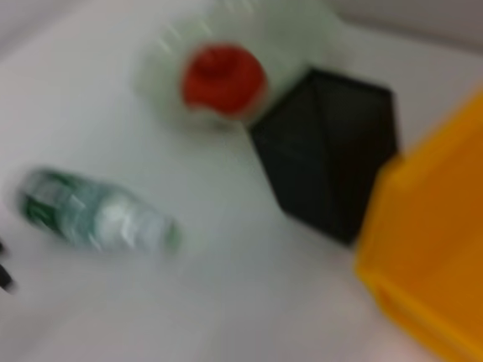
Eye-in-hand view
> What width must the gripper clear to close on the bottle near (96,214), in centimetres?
5.9 centimetres
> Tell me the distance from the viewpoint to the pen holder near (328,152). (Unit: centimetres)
31.6 centimetres
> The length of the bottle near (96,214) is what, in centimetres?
14.7 centimetres
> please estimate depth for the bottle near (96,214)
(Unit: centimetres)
41.1 centimetres
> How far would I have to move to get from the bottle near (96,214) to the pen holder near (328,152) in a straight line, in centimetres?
19.8 centimetres
